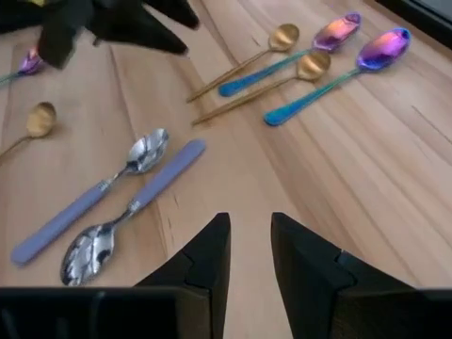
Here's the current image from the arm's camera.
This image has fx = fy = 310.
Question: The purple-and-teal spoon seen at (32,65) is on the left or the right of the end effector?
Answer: Left.

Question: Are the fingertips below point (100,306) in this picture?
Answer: No.

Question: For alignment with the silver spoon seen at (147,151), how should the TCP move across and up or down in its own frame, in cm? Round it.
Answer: Left by 8 cm; down by 3 cm.

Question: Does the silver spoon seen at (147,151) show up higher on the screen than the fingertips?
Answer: Yes.

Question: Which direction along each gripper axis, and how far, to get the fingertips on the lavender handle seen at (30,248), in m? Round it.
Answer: Left by 0.17 m; down by 0.09 m; forward by 0.11 m.

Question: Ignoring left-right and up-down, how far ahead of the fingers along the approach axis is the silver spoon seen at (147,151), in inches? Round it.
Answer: Approximately 7 in.

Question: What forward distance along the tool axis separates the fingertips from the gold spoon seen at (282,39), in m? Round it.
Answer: Approximately 0.33 m.

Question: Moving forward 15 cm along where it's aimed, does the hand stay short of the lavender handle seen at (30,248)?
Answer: No.

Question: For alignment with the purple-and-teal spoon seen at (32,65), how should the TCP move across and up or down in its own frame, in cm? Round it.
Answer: Left by 27 cm; up by 5 cm.

